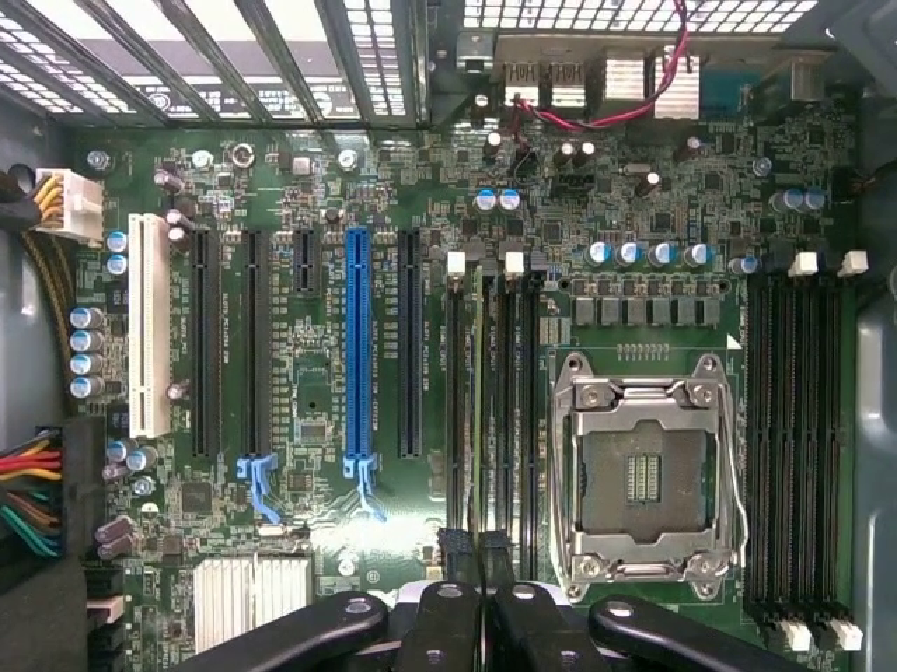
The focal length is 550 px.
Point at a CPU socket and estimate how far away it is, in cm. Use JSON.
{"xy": [646, 504], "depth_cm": 22.8}
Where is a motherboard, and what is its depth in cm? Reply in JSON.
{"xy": [374, 346], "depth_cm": 22.7}
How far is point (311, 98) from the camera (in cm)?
20.0
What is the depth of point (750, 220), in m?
0.231
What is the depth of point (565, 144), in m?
0.217
